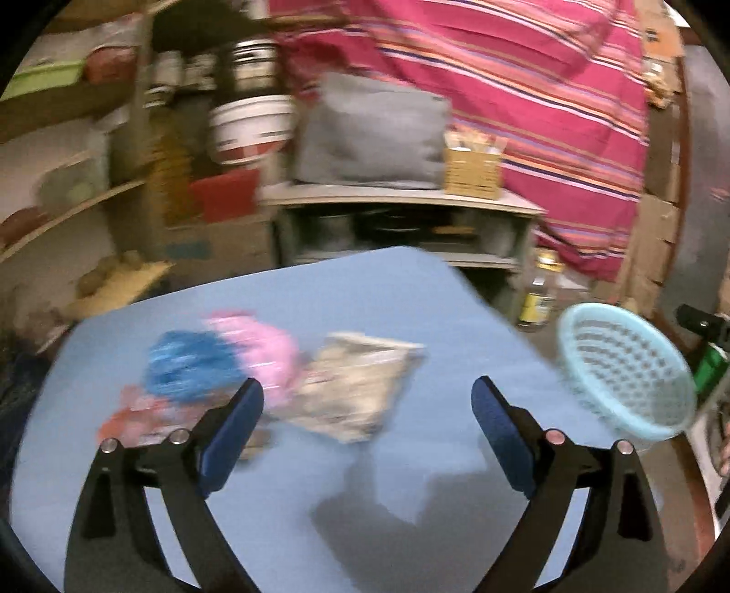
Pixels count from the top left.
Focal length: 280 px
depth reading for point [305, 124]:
857mm
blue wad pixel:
[192, 361]
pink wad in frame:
yes
